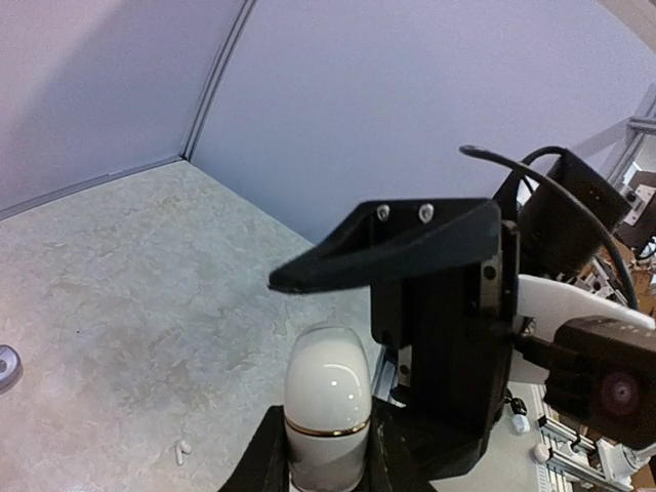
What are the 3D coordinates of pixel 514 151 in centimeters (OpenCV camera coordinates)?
(44.7, -21.4, 72.6)

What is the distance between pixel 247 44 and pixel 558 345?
0.970 meters

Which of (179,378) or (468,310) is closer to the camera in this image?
(468,310)

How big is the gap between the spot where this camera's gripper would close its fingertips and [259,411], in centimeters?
41.5

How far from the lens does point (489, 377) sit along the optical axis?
0.127 metres

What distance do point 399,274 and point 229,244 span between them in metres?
0.663

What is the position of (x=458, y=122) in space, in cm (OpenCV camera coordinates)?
(31.4, -27.9, 74.7)

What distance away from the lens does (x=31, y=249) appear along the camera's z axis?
438 mm

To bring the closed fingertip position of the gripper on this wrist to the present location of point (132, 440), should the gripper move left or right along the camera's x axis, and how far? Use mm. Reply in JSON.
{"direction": "left", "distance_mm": 228}

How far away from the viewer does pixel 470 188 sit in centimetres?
78.9

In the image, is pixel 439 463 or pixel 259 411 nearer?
pixel 439 463

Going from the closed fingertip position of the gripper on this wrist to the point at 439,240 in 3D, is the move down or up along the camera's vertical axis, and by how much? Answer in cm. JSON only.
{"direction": "up", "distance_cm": 5.3}

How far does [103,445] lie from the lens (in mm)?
299

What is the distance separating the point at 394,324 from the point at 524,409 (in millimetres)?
792

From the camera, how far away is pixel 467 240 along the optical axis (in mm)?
112

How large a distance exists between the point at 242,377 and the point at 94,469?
0.256 m

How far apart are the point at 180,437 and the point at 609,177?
100.4 centimetres

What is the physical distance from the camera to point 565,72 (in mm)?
616

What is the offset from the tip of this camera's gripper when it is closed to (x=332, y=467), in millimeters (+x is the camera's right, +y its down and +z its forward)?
(1, 1, -21)

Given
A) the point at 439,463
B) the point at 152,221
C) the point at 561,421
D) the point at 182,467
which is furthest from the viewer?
the point at 561,421

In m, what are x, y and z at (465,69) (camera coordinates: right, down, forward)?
(0.326, -0.399, 0.696)

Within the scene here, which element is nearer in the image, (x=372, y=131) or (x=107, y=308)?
(x=107, y=308)

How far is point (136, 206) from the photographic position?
2.206ft

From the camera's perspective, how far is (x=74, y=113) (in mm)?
522

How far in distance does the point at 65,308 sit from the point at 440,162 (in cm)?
81.4

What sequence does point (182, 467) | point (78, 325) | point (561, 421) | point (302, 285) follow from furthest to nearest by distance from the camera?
point (561, 421), point (78, 325), point (182, 467), point (302, 285)

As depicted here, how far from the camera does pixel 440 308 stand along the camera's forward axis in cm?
15.2
